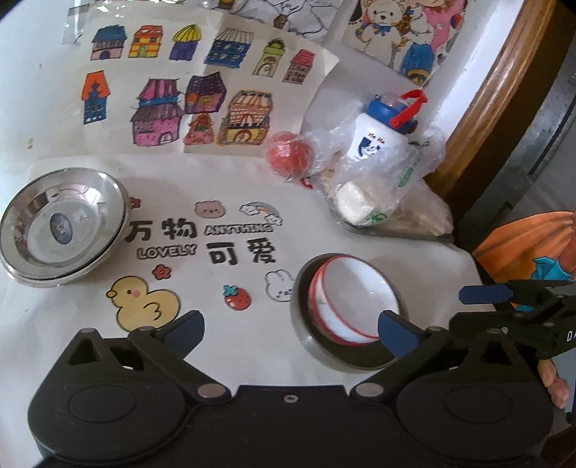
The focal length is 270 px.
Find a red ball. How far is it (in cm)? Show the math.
Pixel: (288, 156)
Opposite edges: (267, 145), (309, 165)
Span in the image = √((309 − 267)² + (165 − 145)²) = 47 px
True span ≈ 7.3 cm
Depth = focal length × true span / span in the image = 270 × 7.3 / 47 = 41.9 cm
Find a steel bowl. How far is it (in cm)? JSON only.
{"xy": [63, 225], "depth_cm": 21.5}
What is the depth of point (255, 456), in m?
0.04
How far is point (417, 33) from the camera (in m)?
0.34
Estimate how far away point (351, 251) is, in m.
0.37
